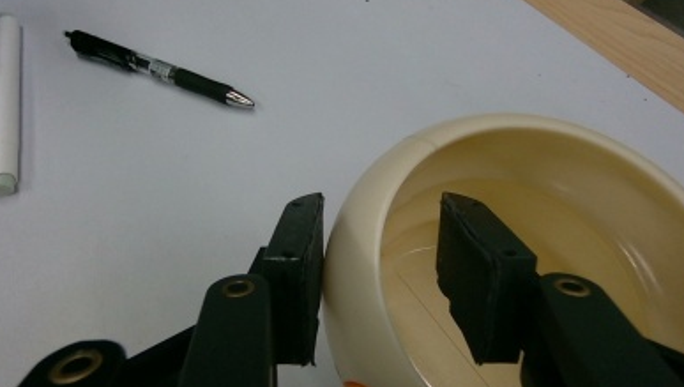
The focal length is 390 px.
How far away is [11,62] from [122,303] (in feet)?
0.607

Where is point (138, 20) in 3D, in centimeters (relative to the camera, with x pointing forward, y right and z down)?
(27.8, -14.5, -12.4)

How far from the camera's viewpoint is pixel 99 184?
0.696ft

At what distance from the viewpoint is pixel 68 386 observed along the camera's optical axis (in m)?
0.053

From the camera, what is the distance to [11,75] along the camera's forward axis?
0.243 metres

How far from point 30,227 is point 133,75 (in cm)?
11.1

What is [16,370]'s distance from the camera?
0.548 feet

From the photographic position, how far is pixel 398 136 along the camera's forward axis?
0.736 ft

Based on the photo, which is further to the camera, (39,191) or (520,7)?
(520,7)

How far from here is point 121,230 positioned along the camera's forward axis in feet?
0.651

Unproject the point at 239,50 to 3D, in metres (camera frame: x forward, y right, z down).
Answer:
(0.261, -0.069, -0.097)

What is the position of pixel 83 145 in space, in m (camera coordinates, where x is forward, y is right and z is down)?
(0.225, -0.150, -0.028)

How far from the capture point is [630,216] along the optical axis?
0.424 feet

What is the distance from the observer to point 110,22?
0.278 metres

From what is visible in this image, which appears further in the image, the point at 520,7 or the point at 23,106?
the point at 520,7

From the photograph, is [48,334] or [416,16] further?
[416,16]

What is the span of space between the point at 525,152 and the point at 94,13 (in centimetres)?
30.9

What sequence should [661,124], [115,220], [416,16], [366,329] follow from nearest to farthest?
1. [366,329]
2. [115,220]
3. [661,124]
4. [416,16]

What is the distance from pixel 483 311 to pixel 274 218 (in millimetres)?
141

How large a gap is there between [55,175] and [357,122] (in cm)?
17.3

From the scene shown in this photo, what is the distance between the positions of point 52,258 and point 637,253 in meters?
0.254

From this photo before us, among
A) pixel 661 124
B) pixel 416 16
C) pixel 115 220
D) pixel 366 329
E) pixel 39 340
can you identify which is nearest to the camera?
pixel 366 329

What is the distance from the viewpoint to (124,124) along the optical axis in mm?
232
